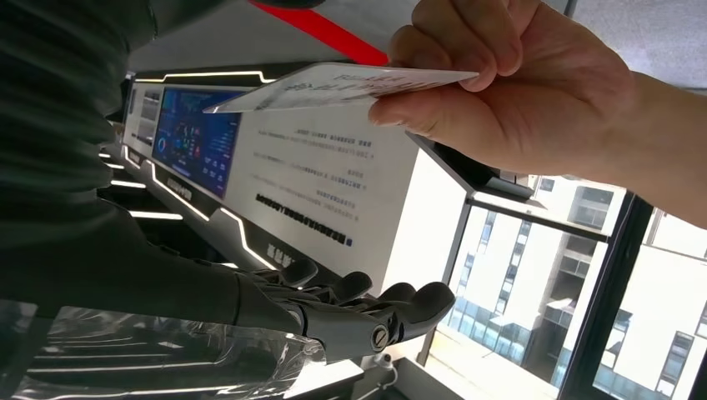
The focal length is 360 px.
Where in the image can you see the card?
(343,86)

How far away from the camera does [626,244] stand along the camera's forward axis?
111.04 inches
